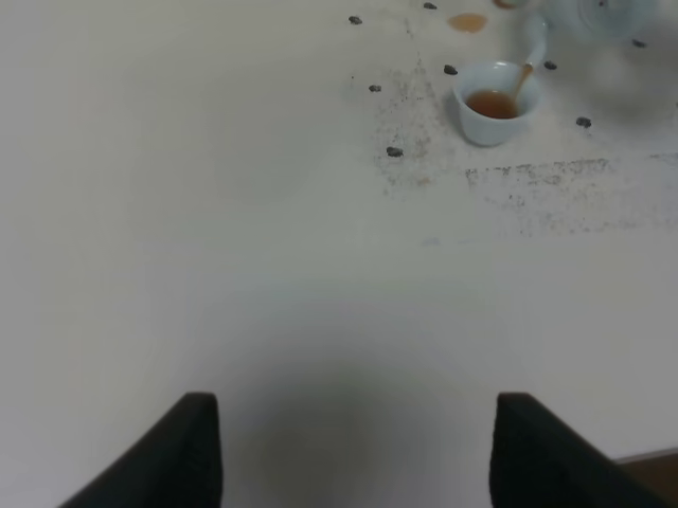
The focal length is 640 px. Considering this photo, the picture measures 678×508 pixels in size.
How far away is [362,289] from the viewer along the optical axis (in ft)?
1.251

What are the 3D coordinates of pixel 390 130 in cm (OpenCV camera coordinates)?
(3.2, -9.0, 45.5)

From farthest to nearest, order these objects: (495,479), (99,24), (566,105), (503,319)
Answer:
(99,24)
(566,105)
(503,319)
(495,479)

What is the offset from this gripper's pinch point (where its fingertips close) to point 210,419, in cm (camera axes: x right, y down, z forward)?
(-2.7, -0.2, -1.3)

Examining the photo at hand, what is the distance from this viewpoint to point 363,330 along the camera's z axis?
0.366 m

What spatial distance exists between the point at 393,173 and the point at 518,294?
117 mm

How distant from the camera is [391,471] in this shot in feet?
1.058

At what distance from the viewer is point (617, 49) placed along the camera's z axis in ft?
1.682

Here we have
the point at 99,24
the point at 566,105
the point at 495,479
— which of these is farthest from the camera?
the point at 99,24

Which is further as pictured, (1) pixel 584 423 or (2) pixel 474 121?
(2) pixel 474 121

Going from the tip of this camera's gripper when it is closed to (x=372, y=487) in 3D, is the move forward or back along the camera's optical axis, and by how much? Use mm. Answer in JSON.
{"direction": "forward", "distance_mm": 194}

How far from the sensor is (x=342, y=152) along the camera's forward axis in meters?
0.441

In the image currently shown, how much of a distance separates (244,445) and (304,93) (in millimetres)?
261

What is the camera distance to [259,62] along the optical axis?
0.489 meters

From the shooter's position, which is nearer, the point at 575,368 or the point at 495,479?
the point at 495,479

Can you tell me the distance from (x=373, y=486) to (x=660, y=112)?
0.345m

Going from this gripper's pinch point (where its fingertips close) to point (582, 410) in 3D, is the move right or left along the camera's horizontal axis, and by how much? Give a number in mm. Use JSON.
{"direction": "right", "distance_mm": 123}

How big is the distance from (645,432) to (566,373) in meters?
0.048

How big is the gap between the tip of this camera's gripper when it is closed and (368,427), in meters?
0.219

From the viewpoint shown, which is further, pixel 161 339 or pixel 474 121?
pixel 474 121

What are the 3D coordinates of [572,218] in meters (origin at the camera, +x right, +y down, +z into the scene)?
(0.147, -0.025, 0.416)

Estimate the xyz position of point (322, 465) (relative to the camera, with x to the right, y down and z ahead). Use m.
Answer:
(-0.011, 0.104, 0.323)

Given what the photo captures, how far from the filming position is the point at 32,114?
1.472 feet

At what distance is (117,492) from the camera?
0.280ft

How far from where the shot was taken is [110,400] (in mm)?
337

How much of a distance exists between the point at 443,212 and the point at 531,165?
0.248 feet

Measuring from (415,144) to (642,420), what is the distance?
0.734 feet
